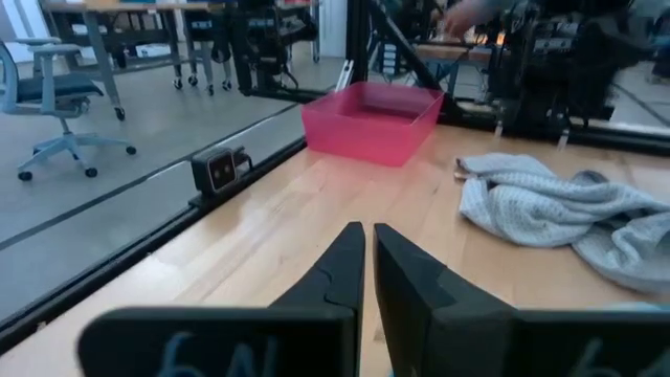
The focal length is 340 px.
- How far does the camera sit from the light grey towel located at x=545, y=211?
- 37.4 cm
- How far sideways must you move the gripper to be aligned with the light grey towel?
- 22.4 cm right
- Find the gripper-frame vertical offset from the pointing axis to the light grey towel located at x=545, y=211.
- 9.8 cm down
